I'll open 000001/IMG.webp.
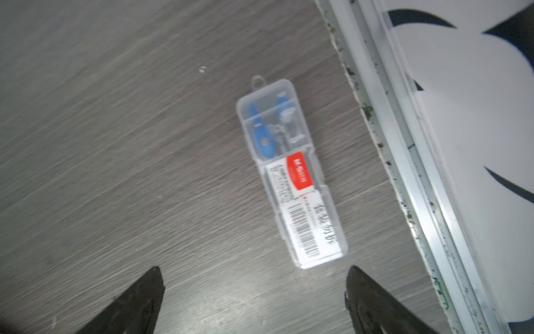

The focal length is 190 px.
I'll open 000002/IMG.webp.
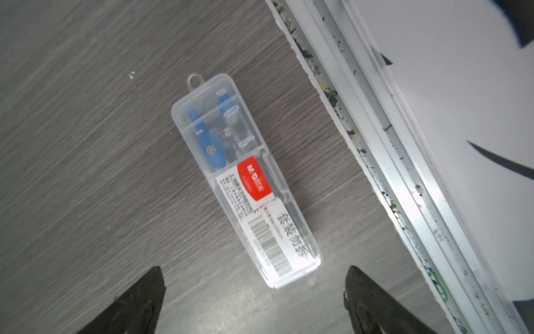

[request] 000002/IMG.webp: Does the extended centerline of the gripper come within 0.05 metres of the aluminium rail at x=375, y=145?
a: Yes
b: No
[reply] b: No
